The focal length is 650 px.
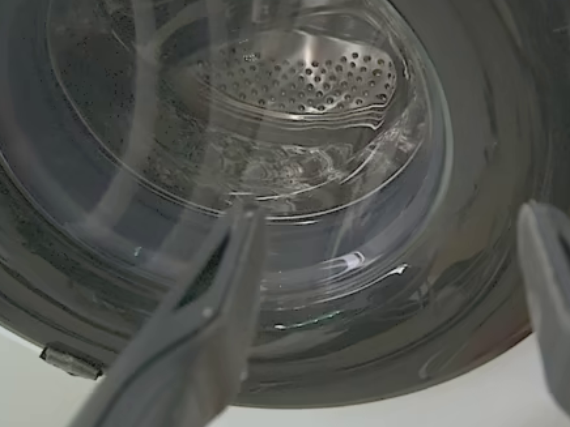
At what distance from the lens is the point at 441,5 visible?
32.1 cm

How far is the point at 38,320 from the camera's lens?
1.744 feet

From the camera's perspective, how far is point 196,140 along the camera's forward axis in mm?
487

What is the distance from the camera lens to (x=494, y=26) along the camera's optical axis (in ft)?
1.035

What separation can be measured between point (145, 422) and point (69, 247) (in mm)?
450

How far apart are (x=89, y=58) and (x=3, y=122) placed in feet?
0.236

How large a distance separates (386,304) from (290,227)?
0.097 metres

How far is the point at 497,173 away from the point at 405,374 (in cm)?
19.7

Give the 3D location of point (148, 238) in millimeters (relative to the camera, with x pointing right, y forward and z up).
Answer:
(-105, 526, -19)

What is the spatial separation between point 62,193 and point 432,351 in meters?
0.298

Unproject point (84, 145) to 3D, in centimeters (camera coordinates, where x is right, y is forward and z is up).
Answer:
(-14.3, 48.8, 5.0)

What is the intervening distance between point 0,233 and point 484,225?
1.120ft

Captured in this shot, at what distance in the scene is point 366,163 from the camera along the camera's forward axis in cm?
47.1

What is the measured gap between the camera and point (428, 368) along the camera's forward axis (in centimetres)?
49.6

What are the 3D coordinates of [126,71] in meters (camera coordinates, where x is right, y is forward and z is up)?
(-0.106, 0.451, 0.097)

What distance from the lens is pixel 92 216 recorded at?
50.9 cm

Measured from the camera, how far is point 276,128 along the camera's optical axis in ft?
1.546

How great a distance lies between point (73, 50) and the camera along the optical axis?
0.435 meters
